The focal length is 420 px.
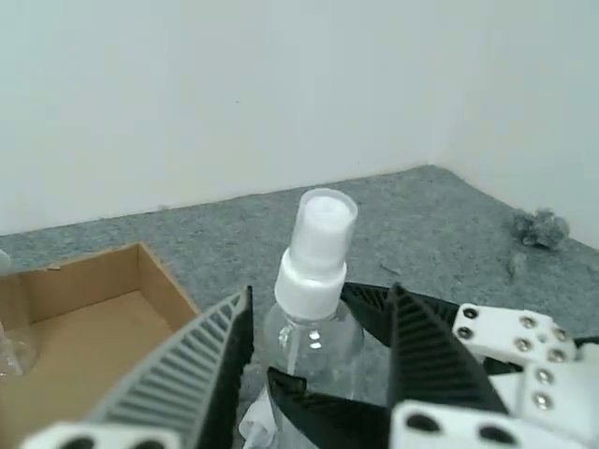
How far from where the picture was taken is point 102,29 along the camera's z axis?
16.90 inches

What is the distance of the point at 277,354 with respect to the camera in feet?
0.56

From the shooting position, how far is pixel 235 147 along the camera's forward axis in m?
0.58

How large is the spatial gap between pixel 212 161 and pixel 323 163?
18.6 centimetres

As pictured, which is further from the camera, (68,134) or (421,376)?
(68,134)

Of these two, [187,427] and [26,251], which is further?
[26,251]

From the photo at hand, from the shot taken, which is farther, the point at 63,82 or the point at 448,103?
the point at 448,103

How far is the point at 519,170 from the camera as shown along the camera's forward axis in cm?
70.1

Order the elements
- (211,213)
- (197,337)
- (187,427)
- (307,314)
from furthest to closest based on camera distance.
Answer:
1. (211,213)
2. (307,314)
3. (197,337)
4. (187,427)

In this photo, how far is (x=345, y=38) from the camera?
0.57 metres

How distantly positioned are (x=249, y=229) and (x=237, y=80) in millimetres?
188

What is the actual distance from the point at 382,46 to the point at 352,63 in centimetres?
5.2

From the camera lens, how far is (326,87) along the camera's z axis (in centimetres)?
59.9

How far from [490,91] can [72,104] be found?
620mm

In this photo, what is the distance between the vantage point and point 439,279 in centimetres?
51.5

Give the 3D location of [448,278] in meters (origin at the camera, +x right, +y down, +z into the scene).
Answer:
(0.186, 0.063, 0.519)

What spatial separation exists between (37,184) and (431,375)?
51.4 centimetres

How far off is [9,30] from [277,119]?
0.32 meters

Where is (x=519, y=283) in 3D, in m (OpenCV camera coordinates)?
(0.277, 0.071, 0.528)

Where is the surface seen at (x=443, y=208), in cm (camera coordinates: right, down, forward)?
(22.8, -2.9, 66.2)

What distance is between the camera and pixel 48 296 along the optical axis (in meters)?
0.36

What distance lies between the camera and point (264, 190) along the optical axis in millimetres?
641

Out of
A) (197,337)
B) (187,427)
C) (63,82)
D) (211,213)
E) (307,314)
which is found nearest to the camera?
(187,427)
